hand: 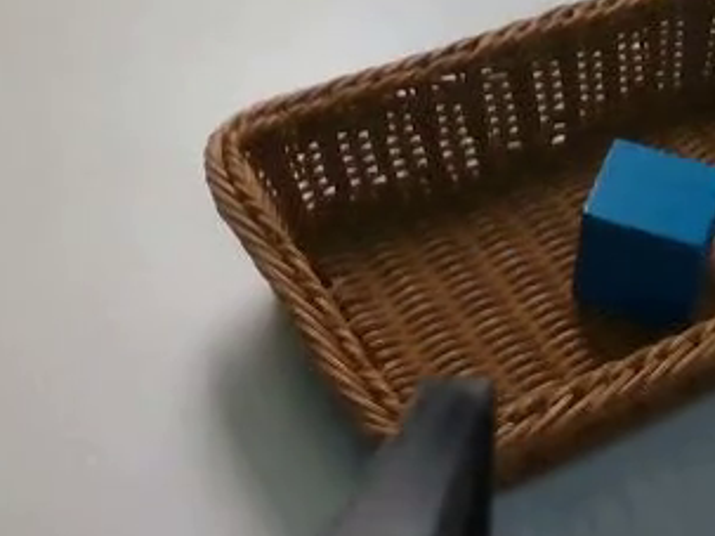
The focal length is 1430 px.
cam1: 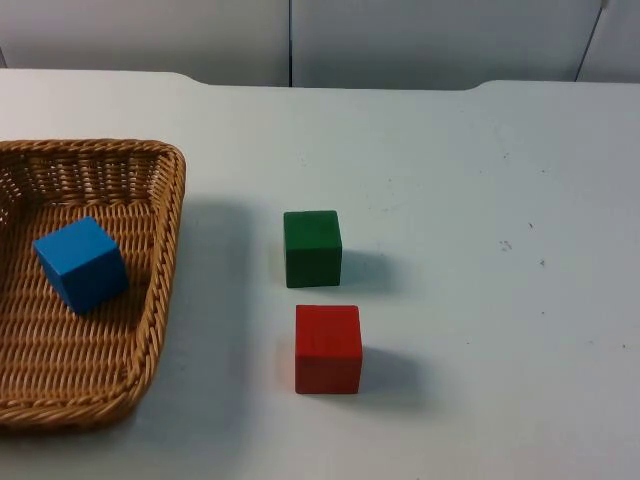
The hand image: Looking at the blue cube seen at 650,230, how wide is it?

51 mm

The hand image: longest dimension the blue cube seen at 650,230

71 mm

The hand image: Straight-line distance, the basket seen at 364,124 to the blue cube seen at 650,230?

137 mm

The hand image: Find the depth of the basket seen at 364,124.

617 mm

